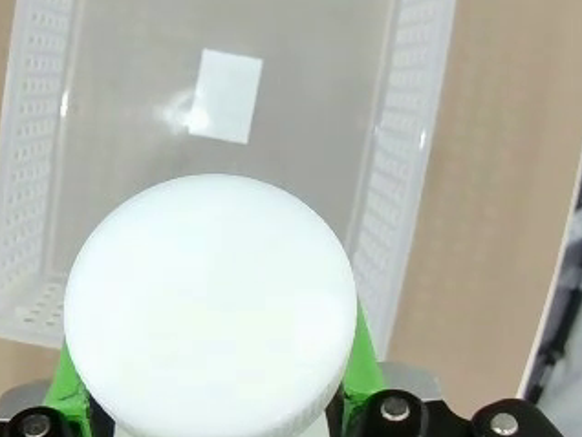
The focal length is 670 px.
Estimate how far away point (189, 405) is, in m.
0.10
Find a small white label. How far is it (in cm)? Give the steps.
Pixel: (226, 92)
Edge pixels: (214, 137), (229, 53)
Apparent size = sqrt((229 - 214)^2 + (137 - 53)^2) = 85 px
Real size: about 5.0 cm
Depth = focal length * real size / apparent size = 670 * 5.0 / 85 = 39.4 cm
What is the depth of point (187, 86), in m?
0.39
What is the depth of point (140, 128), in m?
0.39
